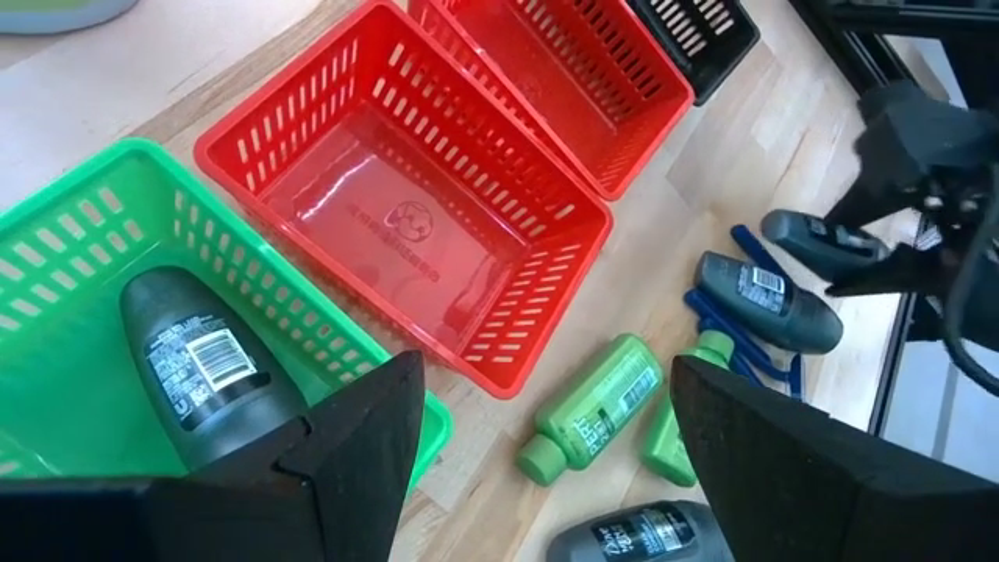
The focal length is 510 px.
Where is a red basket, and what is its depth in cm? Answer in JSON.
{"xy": [372, 156], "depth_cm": 26.2}
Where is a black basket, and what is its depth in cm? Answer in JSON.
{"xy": [706, 32], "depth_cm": 37.7}
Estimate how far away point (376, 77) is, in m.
0.250
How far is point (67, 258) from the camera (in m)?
0.172
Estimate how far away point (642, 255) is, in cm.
33.7
